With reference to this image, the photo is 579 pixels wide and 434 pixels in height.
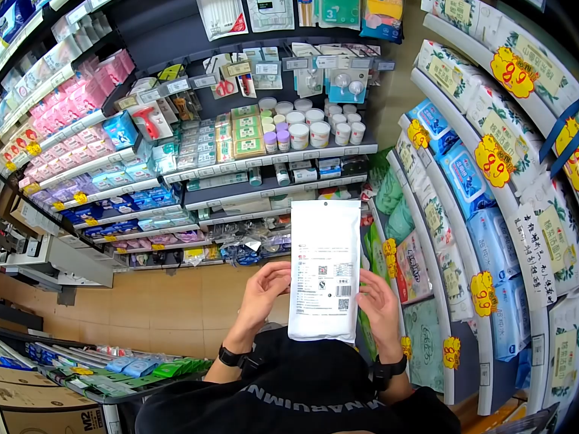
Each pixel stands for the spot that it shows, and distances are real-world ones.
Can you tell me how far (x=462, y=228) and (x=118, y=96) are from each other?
1107 millimetres

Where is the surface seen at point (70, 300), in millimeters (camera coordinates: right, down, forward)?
(-2152, 843, 1432)

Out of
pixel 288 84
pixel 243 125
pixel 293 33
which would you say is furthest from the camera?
pixel 243 125

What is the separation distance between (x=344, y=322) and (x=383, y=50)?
1.029 meters

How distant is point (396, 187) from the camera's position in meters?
0.865

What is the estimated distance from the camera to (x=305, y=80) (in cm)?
73.2

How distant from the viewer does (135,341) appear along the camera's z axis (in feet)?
4.620

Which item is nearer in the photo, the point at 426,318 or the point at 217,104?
the point at 426,318

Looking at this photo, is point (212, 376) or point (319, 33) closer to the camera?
point (212, 376)

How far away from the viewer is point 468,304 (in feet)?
1.423

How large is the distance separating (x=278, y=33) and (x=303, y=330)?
2.899 ft

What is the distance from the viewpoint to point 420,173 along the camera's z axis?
63.3cm

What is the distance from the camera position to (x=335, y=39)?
2.179ft

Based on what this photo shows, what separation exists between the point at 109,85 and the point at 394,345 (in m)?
1.053

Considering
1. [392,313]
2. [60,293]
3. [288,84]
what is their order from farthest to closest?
[60,293]
[288,84]
[392,313]

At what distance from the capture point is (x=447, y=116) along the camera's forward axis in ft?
1.373

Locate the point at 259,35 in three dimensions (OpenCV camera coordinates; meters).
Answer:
(-0.085, -0.625, 0.621)

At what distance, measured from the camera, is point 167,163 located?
824 mm

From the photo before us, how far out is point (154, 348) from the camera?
140.2cm

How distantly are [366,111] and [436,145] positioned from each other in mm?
743

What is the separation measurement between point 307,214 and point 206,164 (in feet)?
1.819

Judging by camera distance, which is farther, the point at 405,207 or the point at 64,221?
the point at 64,221

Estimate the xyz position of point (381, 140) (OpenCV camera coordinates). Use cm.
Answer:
(48.5, -39.7, 110.8)
